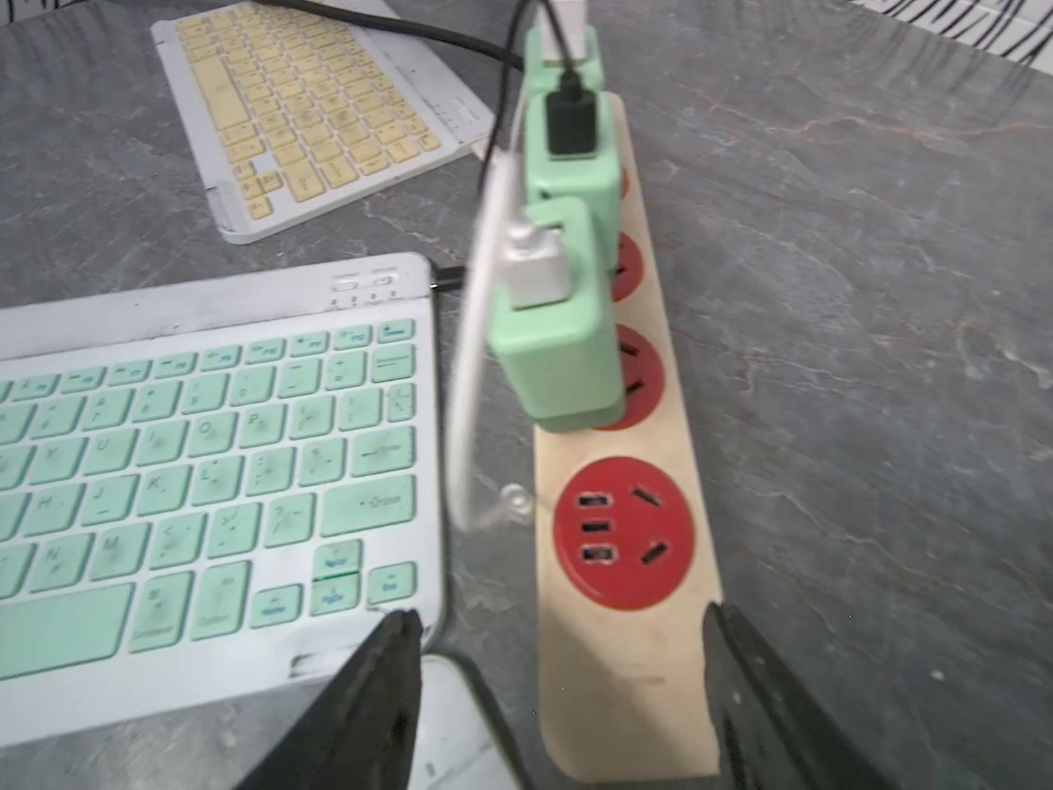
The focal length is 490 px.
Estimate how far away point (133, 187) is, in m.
0.253
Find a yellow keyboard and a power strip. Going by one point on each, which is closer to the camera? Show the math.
Yellow keyboard: at (307, 119), depth ≈ 27.7 cm
Power strip: at (626, 585), depth ≈ 11.5 cm
Depths: 11.5 < 27.7
Answer: power strip
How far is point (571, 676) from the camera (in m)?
0.109
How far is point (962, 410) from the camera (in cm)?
17.7
